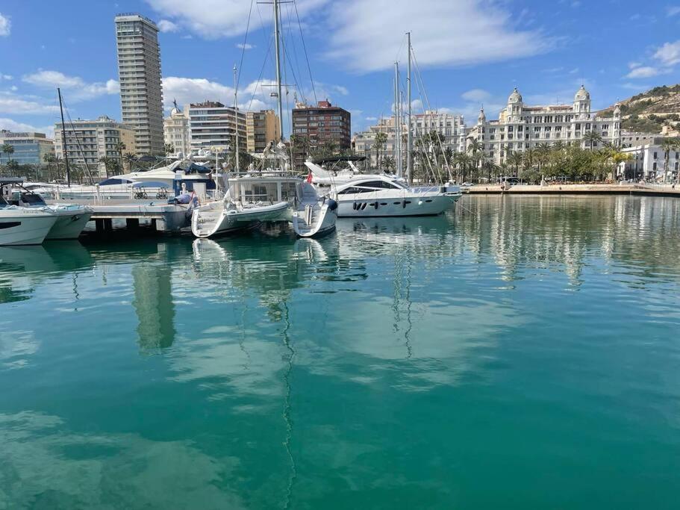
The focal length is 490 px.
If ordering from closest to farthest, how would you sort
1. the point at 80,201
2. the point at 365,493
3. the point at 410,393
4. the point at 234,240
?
the point at 365,493 < the point at 410,393 < the point at 234,240 < the point at 80,201

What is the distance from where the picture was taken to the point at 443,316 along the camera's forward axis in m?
11.8

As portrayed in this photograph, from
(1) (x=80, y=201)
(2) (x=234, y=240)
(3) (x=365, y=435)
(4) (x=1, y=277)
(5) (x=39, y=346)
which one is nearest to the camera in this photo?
(3) (x=365, y=435)

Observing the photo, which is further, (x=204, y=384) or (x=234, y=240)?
(x=234, y=240)

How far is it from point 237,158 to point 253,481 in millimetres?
29474

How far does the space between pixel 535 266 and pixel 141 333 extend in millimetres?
13650

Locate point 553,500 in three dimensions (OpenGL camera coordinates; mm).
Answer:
(2220, -2554, -5102)

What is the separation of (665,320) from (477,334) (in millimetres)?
4515

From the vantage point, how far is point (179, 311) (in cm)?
1259

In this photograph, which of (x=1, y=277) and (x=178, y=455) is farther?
(x=1, y=277)

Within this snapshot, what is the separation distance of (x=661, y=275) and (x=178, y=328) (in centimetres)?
1506

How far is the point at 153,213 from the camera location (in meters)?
27.3

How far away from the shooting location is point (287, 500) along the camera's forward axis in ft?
17.0

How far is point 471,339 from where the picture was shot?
997 centimetres

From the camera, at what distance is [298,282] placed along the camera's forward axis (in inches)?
635

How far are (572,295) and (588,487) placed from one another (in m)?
9.13

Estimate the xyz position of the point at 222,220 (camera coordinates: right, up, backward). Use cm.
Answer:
(-638, 186, -2653)

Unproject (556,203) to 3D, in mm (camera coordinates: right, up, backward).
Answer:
(26350, 6270, -59719)

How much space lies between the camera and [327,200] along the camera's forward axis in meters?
29.7

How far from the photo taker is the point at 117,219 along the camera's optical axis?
4134cm

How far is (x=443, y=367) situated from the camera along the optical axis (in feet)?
28.1

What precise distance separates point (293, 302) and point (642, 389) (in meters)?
8.35

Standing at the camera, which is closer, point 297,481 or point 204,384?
point 297,481
